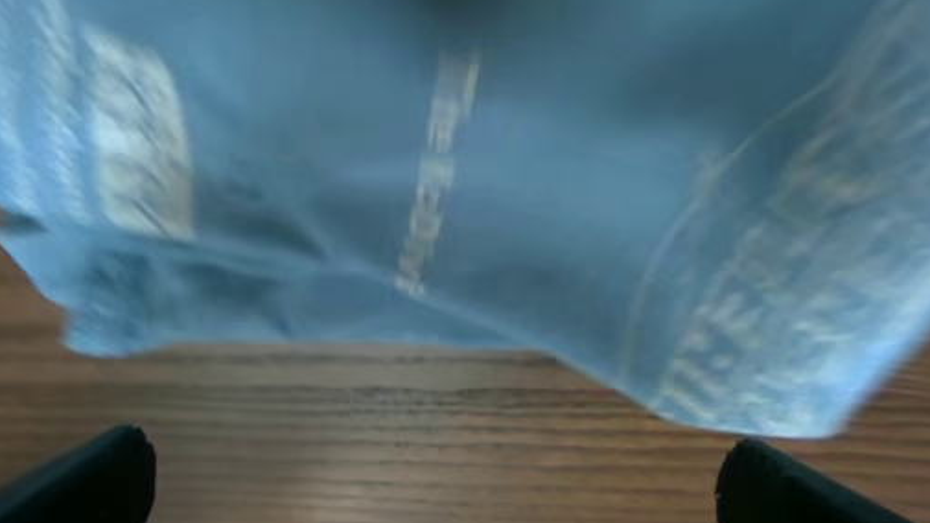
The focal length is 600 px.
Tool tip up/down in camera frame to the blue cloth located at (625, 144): Up.
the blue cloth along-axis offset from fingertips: 6.5 cm.
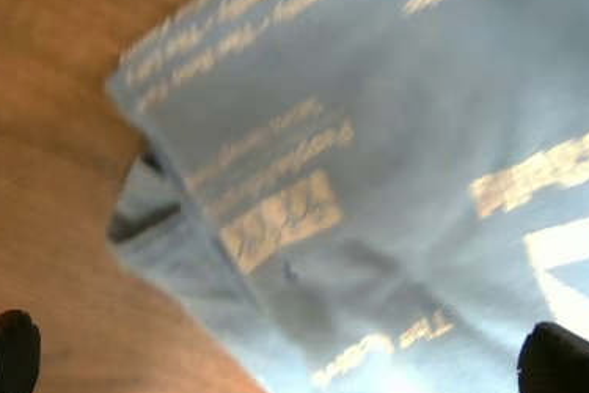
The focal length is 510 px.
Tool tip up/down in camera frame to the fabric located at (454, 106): Up.
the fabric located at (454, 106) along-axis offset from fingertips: 9.0 cm.
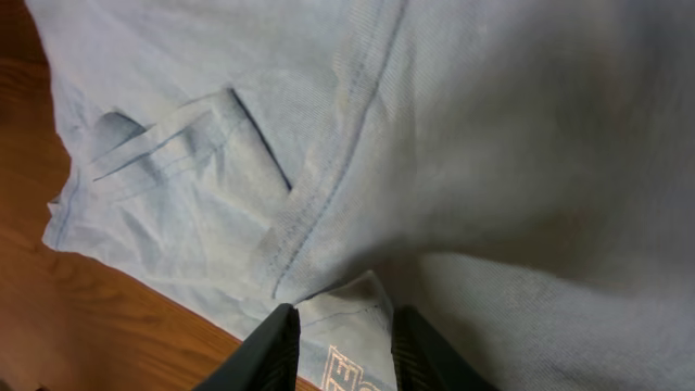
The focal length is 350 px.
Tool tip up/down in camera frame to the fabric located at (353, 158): Up.
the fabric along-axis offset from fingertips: 5.4 cm.
